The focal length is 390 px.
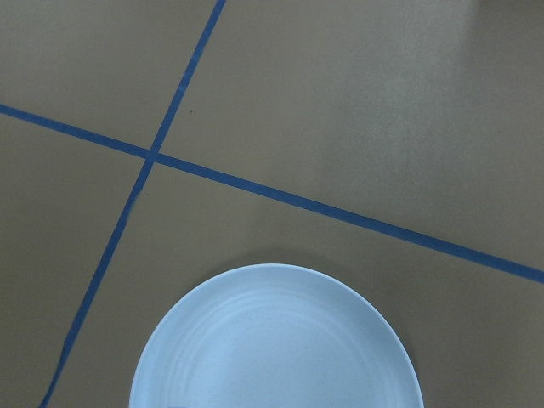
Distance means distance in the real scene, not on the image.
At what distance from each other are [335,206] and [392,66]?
151 millimetres

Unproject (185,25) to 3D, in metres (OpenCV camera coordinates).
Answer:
(-0.095, -0.192, 0.426)

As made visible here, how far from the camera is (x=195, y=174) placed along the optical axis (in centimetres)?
38.4

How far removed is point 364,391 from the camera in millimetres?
320

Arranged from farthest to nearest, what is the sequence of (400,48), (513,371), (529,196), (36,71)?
(36,71), (400,48), (529,196), (513,371)

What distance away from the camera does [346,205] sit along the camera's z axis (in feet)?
1.182

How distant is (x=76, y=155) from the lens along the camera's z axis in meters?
0.405

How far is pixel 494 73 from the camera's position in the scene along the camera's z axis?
37.1 cm

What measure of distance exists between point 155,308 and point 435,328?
0.245 meters

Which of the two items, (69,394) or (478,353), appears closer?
(478,353)

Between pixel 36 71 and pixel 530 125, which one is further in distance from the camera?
pixel 36 71

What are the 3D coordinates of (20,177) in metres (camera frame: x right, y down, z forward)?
(-0.263, -0.027, 0.408)

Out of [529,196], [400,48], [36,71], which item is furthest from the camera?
[36,71]

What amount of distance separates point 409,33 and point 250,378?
35.8 cm

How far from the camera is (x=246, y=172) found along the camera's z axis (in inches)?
14.92

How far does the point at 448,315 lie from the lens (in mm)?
330

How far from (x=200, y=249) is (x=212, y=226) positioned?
0.024 metres

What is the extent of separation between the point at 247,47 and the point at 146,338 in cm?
30.3

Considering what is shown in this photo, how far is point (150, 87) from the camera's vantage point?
41.3cm

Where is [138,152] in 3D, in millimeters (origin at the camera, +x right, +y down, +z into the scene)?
(-136, -51, 397)

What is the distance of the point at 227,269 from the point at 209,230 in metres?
0.040

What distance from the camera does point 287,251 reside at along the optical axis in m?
0.358

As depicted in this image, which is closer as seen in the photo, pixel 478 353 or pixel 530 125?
pixel 478 353
